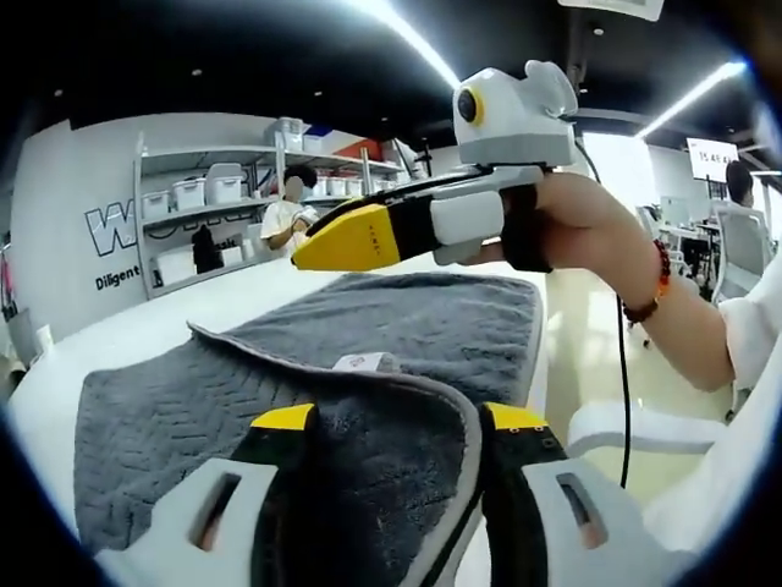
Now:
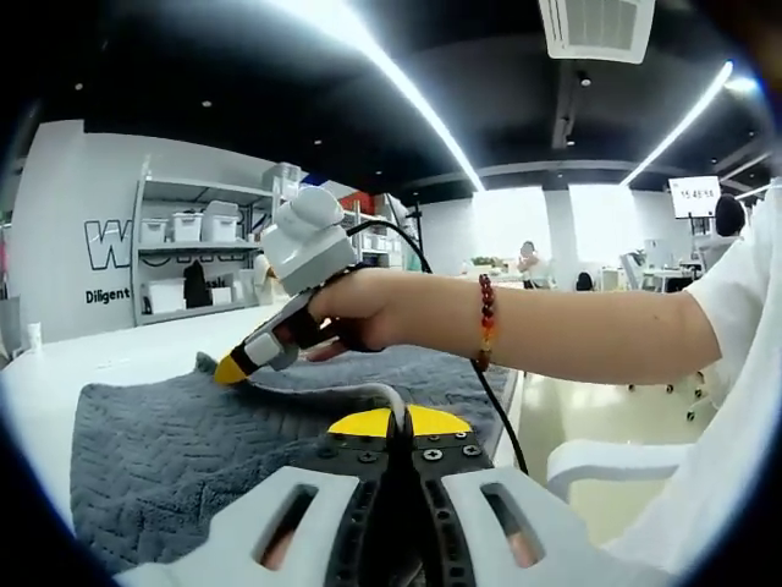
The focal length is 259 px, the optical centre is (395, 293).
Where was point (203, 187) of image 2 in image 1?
[202, 153]
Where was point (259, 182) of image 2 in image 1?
[260, 139]
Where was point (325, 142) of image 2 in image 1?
[326, 93]
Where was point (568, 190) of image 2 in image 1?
[582, 137]
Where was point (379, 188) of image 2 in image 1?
[386, 135]
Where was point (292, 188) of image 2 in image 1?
[296, 141]
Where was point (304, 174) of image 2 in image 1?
[307, 126]
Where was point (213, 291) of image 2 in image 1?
[223, 253]
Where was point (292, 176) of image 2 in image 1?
[294, 130]
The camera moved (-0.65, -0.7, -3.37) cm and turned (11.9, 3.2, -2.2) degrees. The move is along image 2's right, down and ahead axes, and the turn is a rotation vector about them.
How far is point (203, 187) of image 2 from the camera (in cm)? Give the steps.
In image 1: (202, 153)
Lens distortion: too large to triangulate
Estimated depth ≈ 172.6 cm
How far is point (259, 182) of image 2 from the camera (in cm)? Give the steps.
In image 1: (260, 139)
Lens distortion: too large to triangulate
Estimated depth ≈ 279.1 cm
